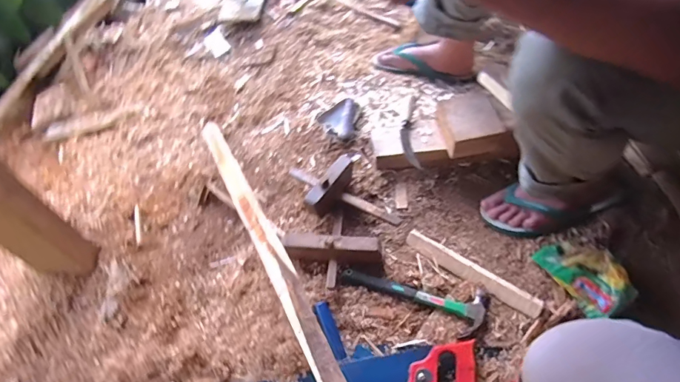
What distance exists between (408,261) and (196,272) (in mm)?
428

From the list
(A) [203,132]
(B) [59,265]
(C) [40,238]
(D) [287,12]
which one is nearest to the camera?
(C) [40,238]

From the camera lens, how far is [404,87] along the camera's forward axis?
106.2 centimetres

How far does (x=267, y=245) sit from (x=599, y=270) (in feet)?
1.908

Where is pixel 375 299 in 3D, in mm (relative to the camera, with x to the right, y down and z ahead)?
(67, 202, 787)

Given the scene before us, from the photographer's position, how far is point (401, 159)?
0.913 metres

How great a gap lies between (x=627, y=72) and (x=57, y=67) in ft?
4.591

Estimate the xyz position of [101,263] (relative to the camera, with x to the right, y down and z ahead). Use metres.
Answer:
(-0.482, 0.148, 0.858)

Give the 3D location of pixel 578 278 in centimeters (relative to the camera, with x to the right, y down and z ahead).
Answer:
(42.7, 15.7, 75.6)

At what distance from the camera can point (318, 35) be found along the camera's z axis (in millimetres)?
1224

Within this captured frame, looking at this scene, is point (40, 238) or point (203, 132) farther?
point (203, 132)

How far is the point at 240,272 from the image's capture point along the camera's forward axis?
829 millimetres

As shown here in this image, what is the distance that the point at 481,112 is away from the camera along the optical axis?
0.859 metres

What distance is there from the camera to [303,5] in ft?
4.296

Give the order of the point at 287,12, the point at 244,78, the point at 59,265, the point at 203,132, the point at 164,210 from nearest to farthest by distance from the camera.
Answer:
1. the point at 59,265
2. the point at 164,210
3. the point at 203,132
4. the point at 244,78
5. the point at 287,12

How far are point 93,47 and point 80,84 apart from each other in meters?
0.133

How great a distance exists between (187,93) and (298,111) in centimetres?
32.6

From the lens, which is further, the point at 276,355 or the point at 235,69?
the point at 235,69

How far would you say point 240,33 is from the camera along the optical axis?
4.157 ft

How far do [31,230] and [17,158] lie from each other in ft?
1.765

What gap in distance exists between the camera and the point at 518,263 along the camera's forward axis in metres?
0.809

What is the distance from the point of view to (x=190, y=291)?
84.6cm

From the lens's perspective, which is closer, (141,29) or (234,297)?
(234,297)
